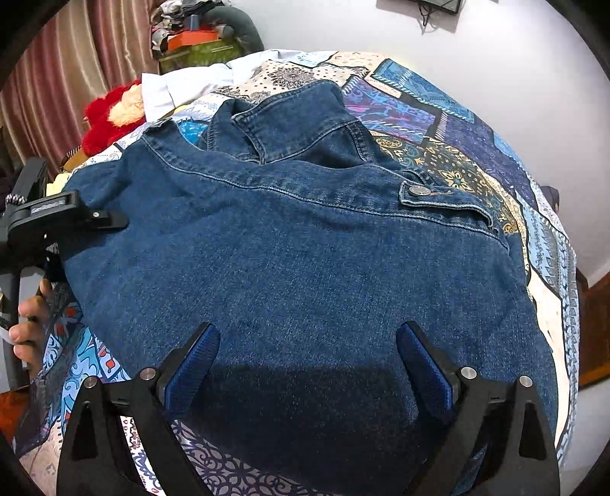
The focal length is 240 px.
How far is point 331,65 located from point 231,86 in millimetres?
241

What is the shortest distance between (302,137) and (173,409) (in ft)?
0.719

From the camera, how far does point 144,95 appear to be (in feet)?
1.131

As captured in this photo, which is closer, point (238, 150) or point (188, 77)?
point (238, 150)

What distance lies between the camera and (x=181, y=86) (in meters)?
0.387

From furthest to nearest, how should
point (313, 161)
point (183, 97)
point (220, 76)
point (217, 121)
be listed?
point (220, 76) → point (183, 97) → point (217, 121) → point (313, 161)

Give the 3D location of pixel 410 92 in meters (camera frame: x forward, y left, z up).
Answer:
(0.392, -0.234, 0.371)

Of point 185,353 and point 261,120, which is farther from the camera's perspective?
point 261,120

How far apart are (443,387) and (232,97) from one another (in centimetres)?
51.0

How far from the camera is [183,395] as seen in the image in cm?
6.8

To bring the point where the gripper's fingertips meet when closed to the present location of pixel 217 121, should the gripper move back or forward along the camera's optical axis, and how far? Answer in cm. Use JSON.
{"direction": "forward", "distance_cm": 9.6}

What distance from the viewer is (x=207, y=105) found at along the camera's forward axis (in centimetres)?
34.2

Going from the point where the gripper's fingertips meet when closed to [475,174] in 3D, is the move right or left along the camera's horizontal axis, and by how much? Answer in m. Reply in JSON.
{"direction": "right", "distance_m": 0.188}

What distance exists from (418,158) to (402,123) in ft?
0.360

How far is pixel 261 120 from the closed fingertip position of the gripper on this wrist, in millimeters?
206

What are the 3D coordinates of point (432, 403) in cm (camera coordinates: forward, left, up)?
(6.5, -4.7, -5.4)

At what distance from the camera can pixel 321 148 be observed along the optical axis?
0.189m

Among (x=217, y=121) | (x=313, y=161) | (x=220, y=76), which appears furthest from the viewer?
(x=220, y=76)

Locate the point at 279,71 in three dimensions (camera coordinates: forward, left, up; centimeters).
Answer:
(40.0, 6.1, 41.4)

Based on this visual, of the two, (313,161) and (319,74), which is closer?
(313,161)

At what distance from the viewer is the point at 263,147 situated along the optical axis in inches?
8.60

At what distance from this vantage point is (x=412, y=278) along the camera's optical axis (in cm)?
12.8

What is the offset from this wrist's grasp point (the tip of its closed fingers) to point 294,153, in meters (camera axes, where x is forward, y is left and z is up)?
(0.074, 0.012, 0.133)

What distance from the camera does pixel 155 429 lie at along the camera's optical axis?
0.039 metres

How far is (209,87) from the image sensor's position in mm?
411

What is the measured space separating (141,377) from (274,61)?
2.112 feet

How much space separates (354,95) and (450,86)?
3.229ft
